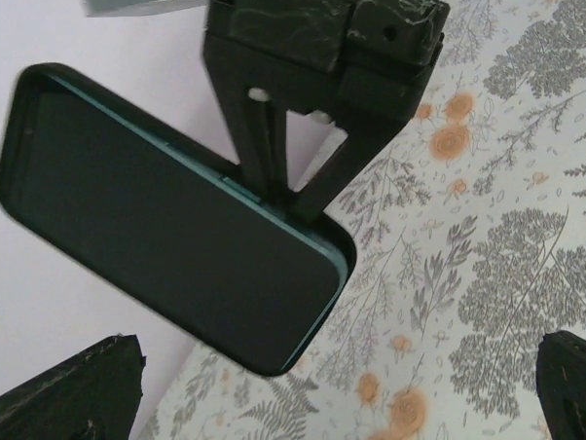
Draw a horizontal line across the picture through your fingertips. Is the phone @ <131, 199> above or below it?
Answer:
Above
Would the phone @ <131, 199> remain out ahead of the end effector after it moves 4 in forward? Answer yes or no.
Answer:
No
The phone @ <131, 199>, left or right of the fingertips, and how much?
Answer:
82 mm left
